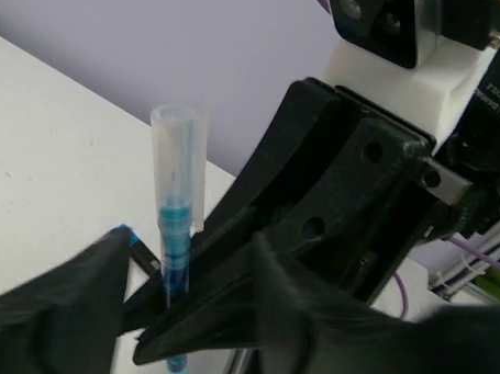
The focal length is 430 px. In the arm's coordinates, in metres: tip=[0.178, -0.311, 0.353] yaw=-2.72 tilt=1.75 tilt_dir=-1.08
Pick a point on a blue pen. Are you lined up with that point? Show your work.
Blue pen: at (178, 126)
Spot straight below the gripper: (166, 283)
Offset right in the picture ≈ -0.019 m (as if seen from straight overhead; perspective puts the point's pixel right of the landing spot)
Offset up in the picture ≈ -0.009 m (as if seen from straight overhead; perspective puts the point's pixel above the landing spot)
Picture right, in the arm's axes = (cos(yaw), sin(yaw)) = (cos(-2.72), sin(-2.72)) = (-0.912, -0.409)
Picture up, in the arm's axes = (-sin(yaw), cos(yaw)) = (0.409, -0.912)
Move = offset right * picture right + offset up * picture up = -0.019 * (-0.912, -0.409) + (-0.009) * (0.409, -0.912) = (0.014, 0.016) m
Goal = tip + move = (0.178, -0.311) + (0.014, 0.016) = (0.192, -0.295) m
Distance to move = sqrt(0.014^2 + 0.016^2) = 0.021 m
Lined up (within 0.02 m)? 0.021 >= 0.02, so no
